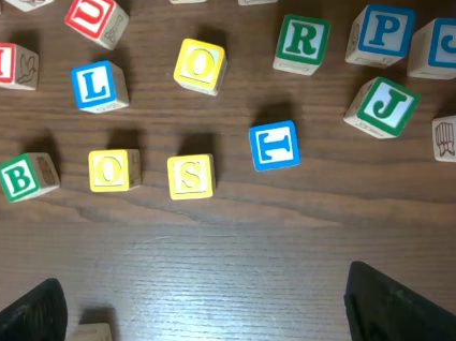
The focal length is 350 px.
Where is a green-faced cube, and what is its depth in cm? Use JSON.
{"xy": [304, 33], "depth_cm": 22.7}
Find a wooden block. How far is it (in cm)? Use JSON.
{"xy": [383, 106], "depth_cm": 22.3}
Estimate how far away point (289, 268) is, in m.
0.27
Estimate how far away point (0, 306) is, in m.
0.31
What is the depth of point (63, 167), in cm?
29.0
